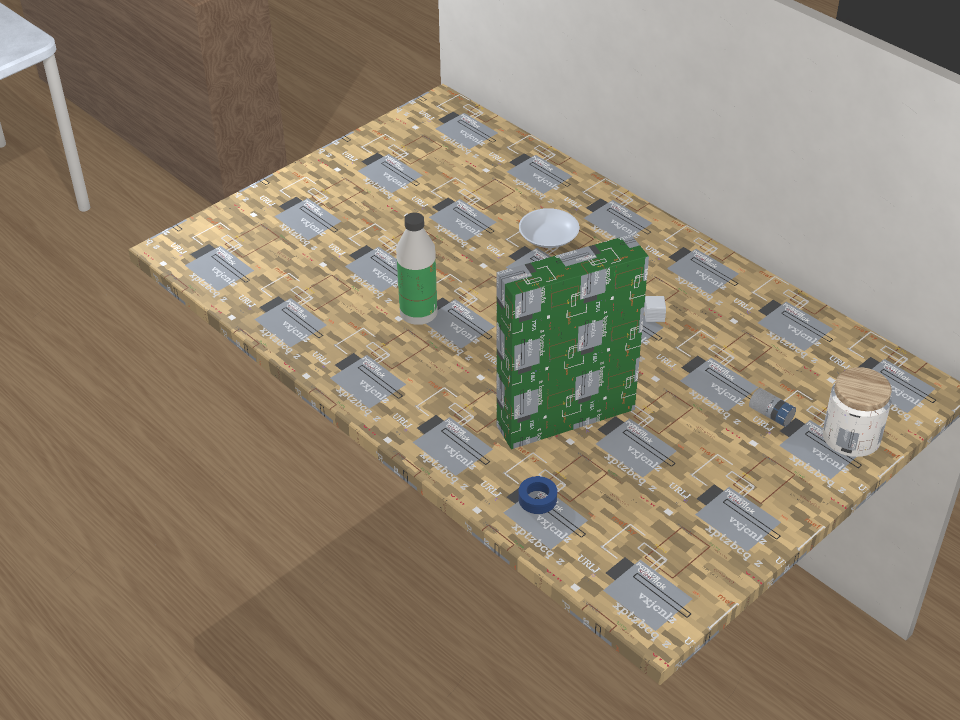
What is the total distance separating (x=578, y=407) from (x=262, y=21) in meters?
1.589

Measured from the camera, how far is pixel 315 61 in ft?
13.362

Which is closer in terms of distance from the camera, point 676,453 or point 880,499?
point 676,453

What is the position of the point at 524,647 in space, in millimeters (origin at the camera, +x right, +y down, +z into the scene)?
(80, 516, 2648)

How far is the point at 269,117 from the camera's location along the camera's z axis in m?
3.505

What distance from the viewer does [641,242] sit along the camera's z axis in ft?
8.175

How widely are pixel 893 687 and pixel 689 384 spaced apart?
75.2 centimetres

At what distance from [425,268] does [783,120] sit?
23.31 inches

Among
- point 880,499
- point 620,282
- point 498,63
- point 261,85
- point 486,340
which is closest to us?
point 620,282

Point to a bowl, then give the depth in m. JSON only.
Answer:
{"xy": [549, 227], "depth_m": 2.517}

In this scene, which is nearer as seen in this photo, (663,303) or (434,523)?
(663,303)

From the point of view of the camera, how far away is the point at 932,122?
2050 millimetres

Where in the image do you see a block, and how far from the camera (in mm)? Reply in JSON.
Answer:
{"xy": [655, 309], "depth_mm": 2326}

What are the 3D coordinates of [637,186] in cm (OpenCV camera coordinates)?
(27.6, -30.4, 258.3)

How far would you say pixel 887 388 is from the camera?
2078 millimetres

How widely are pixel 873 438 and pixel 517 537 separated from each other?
0.532m

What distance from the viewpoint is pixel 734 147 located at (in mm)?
2360

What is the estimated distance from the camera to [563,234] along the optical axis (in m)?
2.503

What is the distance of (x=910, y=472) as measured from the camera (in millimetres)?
2429
